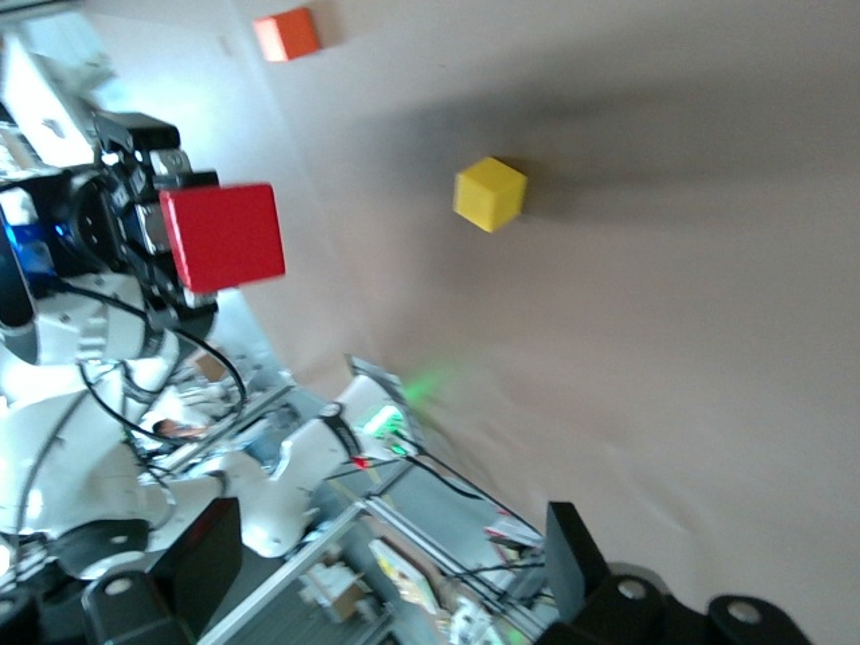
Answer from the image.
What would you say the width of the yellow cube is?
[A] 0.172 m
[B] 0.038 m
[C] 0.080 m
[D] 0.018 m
[C]
